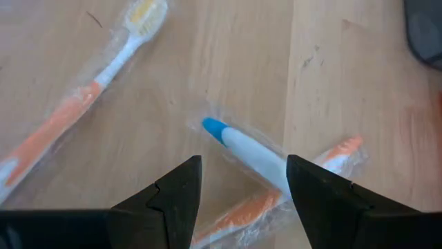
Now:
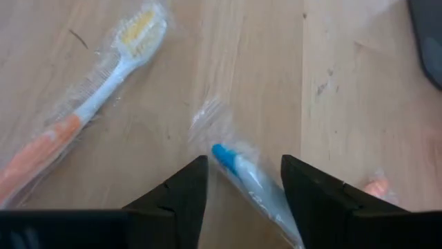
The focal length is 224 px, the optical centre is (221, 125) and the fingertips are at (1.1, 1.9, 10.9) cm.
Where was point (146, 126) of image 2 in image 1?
[153, 91]
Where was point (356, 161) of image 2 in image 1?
[335, 124]
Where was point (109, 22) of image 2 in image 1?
[119, 4]
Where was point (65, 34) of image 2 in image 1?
[83, 15]
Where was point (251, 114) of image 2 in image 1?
[242, 84]
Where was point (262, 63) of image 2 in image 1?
[253, 39]
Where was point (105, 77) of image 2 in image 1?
[118, 50]
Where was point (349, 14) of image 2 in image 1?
out of view
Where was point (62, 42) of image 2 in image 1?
[82, 23]
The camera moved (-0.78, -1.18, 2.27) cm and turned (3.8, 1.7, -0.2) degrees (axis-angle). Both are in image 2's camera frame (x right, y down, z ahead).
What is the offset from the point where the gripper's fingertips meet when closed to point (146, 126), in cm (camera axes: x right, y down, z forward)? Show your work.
Same point in image 1: (153, 91)
Lens distortion: small
Corrected for the turn = (153, 91) rotated by (-3.8, -1.7, 0.2) degrees = (146, 106)
Shift in y = 106 − 126 = -20 px
Pixels from centre = 106 − 125 = -19 px
Depth = (focal length × move down − pixels from centre × move ahead) ÷ shift = (224 × (-1.18) − (-19) × 2.27) ÷ (-20) = (-264.32 − (-43.13)) ÷ (-20) = -221.19 ÷ (-20) = 11.1 cm
Right of the camera = (x − centre x) × depth ÷ focal length = (146 − 221) × 11.1 ÷ 224 = -3.7 cm
Down from the camera = (y − centre y) × depth ÷ focal length = (126 − 125) × 11.1 ÷ 224 = 0.0 cm
From the fingertips = (right, down, depth) − fingertips = (-3.7, 0.0, 11.1) − (1.1, 1.9, 10.9) = (-4.8, -1.9, 0.2) cm
Would closing now pinch that exact spot? maybe
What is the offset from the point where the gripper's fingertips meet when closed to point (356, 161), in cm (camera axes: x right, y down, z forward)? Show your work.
Same point in image 1: (335, 124)
Lens distortion: small
Corrected for the turn = (335, 124) rotated by (-3.8, -1.7, 0.2) degrees = (327, 139)
Shift in x = 327 − 356 = -29 px
Pixels from centre = 327 − 221 = 106 px
Depth = (focal length × move right − pixels from centre × move ahead) ÷ shift = (224 × (-0.78) − 106 × 2.27) ÷ (-29) = (-174.72 − 240.62) ÷ (-29) = -415.34 ÷ (-29) = 14.3 cm
Right of the camera = (x − centre x) × depth ÷ focal length = (356 − 221) × 14.3 ÷ 224 = 8.6 cm
Down from the camera = (y − centre y) × depth ÷ focal length = (161 − 125) × 14.3 ÷ 224 = 2.3 cm
From the fingertips = (right, down, depth) − fingertips = (8.6, 2.3, 14.3) − (1.1, 1.9, 10.9) = (7.5, 0.4, 3.4) cm
Would closing now pinch that exact spot? no
